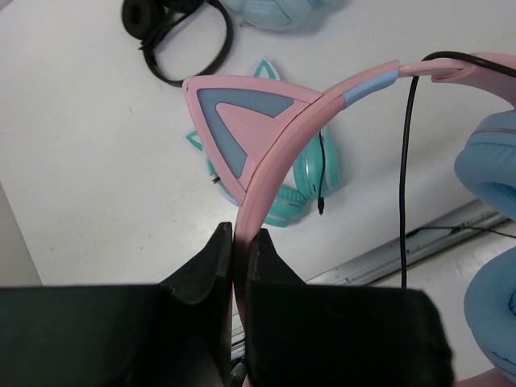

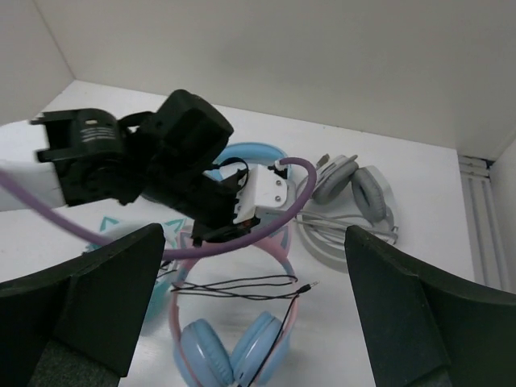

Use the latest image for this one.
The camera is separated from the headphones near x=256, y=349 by 35.0 cm.
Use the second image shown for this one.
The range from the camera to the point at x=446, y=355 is 6.6 cm.
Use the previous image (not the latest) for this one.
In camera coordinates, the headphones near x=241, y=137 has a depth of 12.3 cm.
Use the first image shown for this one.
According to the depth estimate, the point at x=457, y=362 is 40.9 cm from the camera.
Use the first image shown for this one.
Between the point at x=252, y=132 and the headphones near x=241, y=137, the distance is 0.5 cm.
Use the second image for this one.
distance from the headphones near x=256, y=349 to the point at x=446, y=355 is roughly 32.0 cm
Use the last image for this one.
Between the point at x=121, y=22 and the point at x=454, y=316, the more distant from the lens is the point at x=121, y=22.
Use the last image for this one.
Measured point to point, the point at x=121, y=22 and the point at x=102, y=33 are 7.7 cm apart.
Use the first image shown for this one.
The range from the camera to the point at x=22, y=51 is 58.2 cm.
